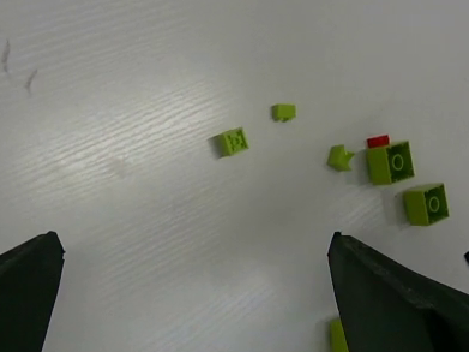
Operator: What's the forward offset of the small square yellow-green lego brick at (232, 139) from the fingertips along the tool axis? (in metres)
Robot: 0.15 m
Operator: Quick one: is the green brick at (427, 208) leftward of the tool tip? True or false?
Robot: False
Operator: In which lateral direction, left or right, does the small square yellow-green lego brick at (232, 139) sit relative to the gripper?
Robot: Right
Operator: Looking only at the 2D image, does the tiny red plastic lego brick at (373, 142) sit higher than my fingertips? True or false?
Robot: True
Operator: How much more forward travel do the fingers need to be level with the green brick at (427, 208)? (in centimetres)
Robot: 17 cm
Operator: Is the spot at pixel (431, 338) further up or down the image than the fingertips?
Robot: Down
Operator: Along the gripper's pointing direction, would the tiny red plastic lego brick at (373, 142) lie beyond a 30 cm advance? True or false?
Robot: False
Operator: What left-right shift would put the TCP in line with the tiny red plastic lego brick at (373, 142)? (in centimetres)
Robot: 14 cm right
